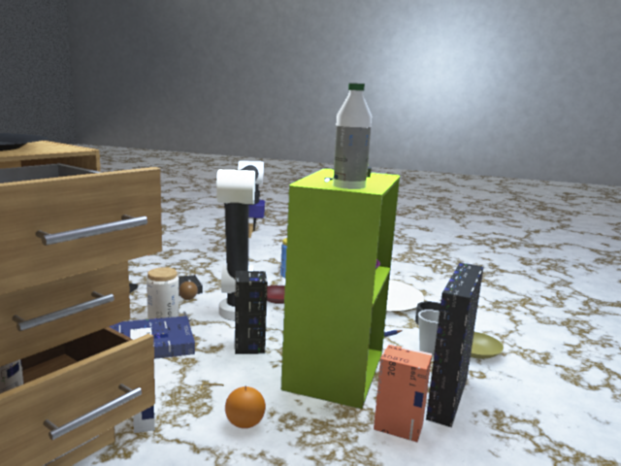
<question>Where along the depth axis is pixel (526, 256), counting from the camera (millimeters)?</question>
<answer>2195</answer>
<question>Which is nearer to us in this shot, pixel (309, 299) or pixel (420, 348)?</question>
<answer>pixel (309, 299)</answer>
<question>Checking: how far is pixel (129, 409) from my camera right now (millimeters)?</question>
<answer>762</answer>
<question>The bottle at pixel (352, 141) is how far from the camera (millimeters)?</question>
<answer>963</answer>
